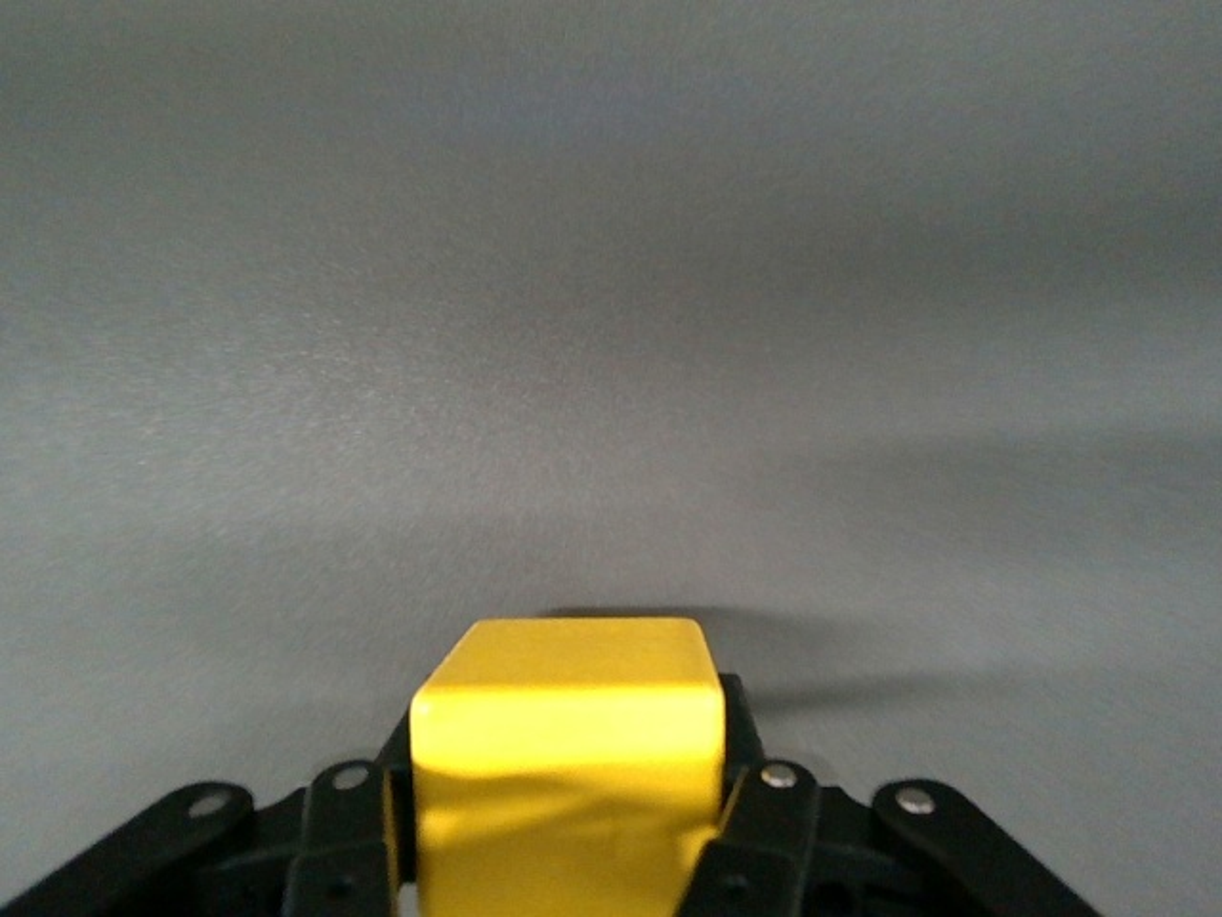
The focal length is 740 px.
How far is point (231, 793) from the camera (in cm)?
11.5
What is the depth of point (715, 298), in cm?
17.9
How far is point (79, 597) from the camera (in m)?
0.19
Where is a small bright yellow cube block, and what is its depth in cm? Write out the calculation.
Location: (569, 765)
Endpoints: (413, 767), (724, 767)
Apparent span = 724 − 413 = 311 px
Actual span ≈ 4.9 cm
Distance from the camera = focal length × actual span ÷ apparent span = 740 × 4.9 ÷ 311 = 11.7 cm
